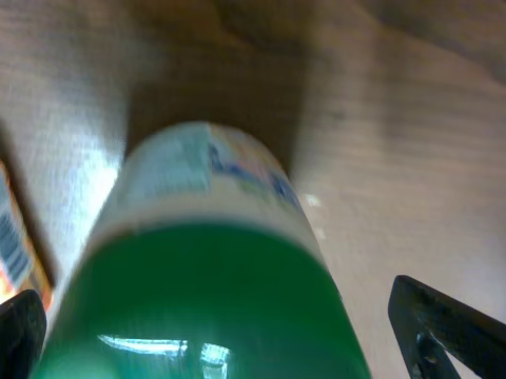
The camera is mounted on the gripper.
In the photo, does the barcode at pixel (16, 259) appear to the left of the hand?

Yep

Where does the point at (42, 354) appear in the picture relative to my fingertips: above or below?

Below

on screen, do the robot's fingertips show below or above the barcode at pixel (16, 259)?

Below

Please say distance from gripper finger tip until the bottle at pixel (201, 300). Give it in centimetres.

3.9

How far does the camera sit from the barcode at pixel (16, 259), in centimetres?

13.1

